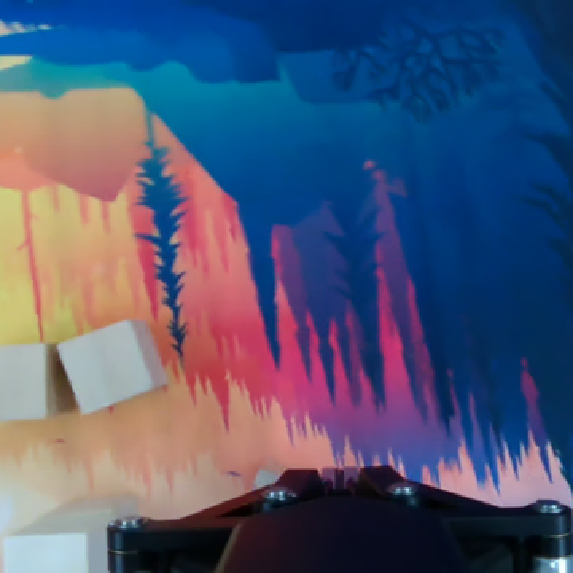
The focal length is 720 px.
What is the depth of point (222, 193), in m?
0.326
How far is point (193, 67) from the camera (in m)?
0.330
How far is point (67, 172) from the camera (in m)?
0.325
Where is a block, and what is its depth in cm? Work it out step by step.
Pixel: (110, 358)
Endpoints: (100, 330), (126, 399)
Apparent size = √((126 - 100)² + (399 - 330)²) = 74 px
Real size ≈ 3.0 cm
Depth = focal length × real size / apparent size = 720 × 3.0 / 74 = 29.2 cm
